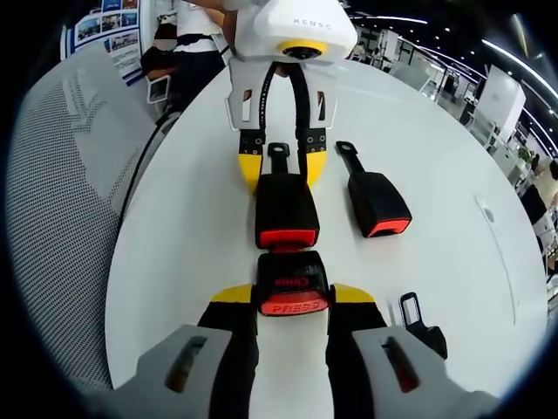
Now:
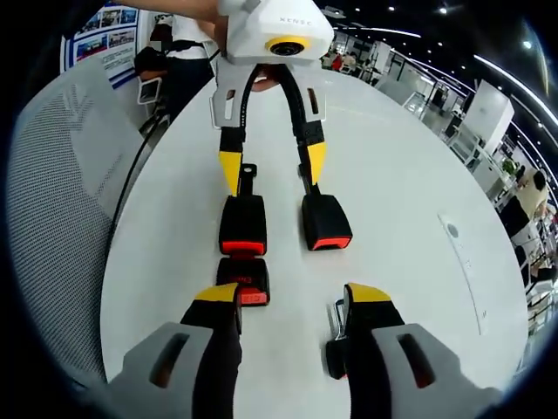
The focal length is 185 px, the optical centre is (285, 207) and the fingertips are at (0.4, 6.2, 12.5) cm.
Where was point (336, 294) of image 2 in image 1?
[402, 288]
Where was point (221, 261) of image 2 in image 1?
[261, 255]
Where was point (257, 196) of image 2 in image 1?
[297, 175]
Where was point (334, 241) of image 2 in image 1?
[392, 225]
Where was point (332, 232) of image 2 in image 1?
[390, 215]
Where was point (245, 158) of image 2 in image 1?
[273, 138]
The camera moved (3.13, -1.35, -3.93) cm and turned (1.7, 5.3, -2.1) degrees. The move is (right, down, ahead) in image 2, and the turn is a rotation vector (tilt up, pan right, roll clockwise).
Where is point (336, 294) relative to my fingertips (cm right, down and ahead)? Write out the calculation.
Match in image 1: (402, 288)
Lens distortion: too large to triangulate
Estimated depth ≈ 18.3 cm
Right of the camera ≈ 5.7 cm
Down from the camera ≈ 9.7 cm
Offset = (right, down, depth) - fingertips = (5.7, 9.7, 18.3) - (0.4, 6.2, 12.5) = (5.3, 3.5, 5.8) cm
Would closing now pinch that exact spot? no
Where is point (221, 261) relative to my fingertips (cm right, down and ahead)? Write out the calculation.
Match in image 1: (261, 255)
Lens distortion: too large to triangulate
Estimated depth ≈ 16.2 cm
Right of the camera ≈ -6.0 cm
Down from the camera ≈ 5.1 cm
Offset = (right, down, depth) - fingertips = (-6.0, 5.1, 16.2) - (0.4, 6.2, 12.5) = (-6.4, -1.1, 3.7) cm
Would closing now pinch that exact spot? no
